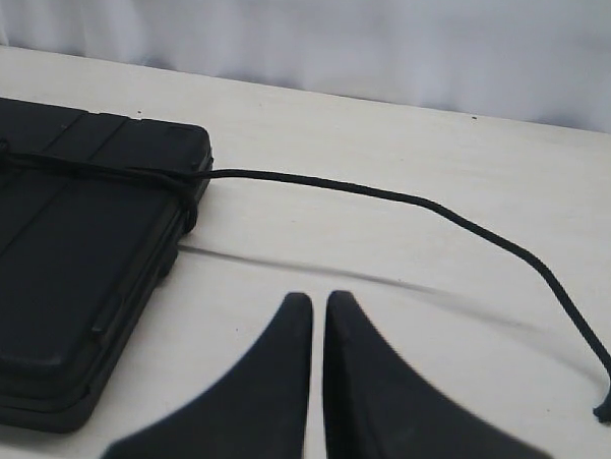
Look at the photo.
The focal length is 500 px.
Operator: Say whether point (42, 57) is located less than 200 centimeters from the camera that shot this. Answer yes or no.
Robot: Yes.
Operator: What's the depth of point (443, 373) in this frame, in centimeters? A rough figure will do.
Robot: 34
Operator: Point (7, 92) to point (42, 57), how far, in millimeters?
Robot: 132
